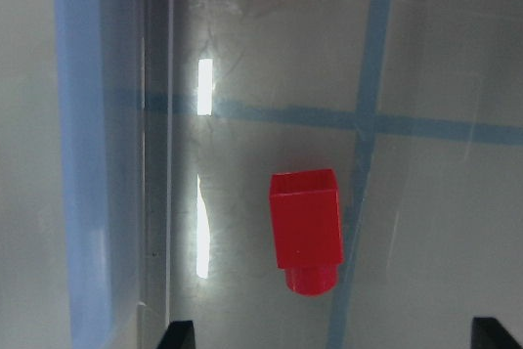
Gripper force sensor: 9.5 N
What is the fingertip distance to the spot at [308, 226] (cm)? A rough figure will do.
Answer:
5 centimetres.
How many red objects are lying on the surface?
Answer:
There is one red object.
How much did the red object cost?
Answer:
Can't tell from the photo.
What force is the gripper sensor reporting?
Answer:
The gripper force sensor reads 9.5 N.
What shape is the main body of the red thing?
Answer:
A rectangular block
